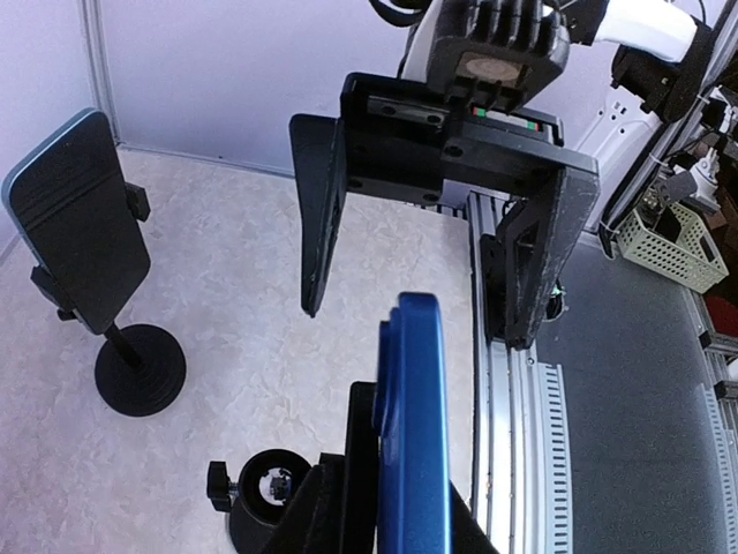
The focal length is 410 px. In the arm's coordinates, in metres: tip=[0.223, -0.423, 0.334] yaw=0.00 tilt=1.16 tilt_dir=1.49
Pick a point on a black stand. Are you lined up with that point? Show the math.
Black stand: pixel (140, 366)
Spot straight below the gripper: (375, 479)
Offset right in the image ≈ -0.207 m
Offset up in the image ≈ 0.161 m
Image right, in the arm's axes = (cos(yaw), sin(yaw)) = (cos(0.00), sin(0.00)) = (1.000, 0.000)
Image up, in the arm's axes = (-sin(yaw), cos(yaw)) = (0.000, 1.000)
Move = offset right × image right + offset up × image up = -0.207 × (1.000, 0.000) + 0.161 × (0.000, 1.000) = (-0.207, 0.161) m
Target = tip + move = (0.223, -0.423) + (-0.207, 0.161) = (0.016, -0.262) m
Distance to move = √((-0.207)² + 0.161²) = 0.262 m
Lined up (within 0.02 m)? 0.262 ≥ 0.02, so no
